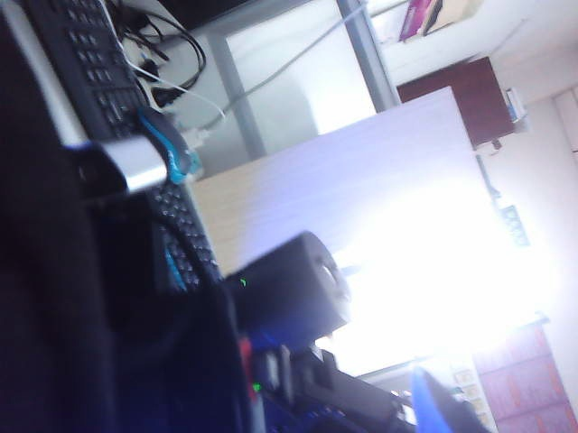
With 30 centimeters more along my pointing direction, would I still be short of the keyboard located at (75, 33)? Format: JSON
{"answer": true}
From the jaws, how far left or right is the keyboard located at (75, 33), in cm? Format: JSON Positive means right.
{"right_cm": -21.7}
